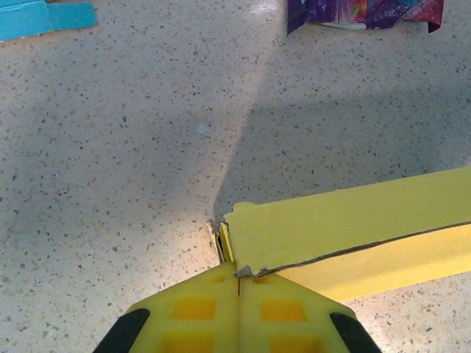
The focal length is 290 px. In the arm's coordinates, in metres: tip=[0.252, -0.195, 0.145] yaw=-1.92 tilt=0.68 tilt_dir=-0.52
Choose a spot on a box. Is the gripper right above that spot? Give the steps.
Box: pixel (346, 228)
Spot straight below the gripper: (217, 252)
Error right in the picture ≈ 0.033 m
Error up in the picture ≈ 0.017 m
Picture right, in the arm's axes = (cos(yaw), sin(yaw)) = (cos(-1.92), sin(-1.92)) = (-0.342, -0.940)
Picture up, in the arm's axes = (-sin(yaw), cos(yaw)) = (0.940, -0.342)
Move = error right × picture right + error up × picture up = 0.033 × (-0.342, -0.940) + 0.017 × (0.940, -0.342) = (0.005, -0.037) m
Target = tip + move = (0.252, -0.195) + (0.005, -0.037) = (0.257, -0.232) m
Distance to move = √(0.005² + (-0.037)²) = 0.037 m
Lined up (within 0.02 m)? 0.037 ≥ 0.02, so no
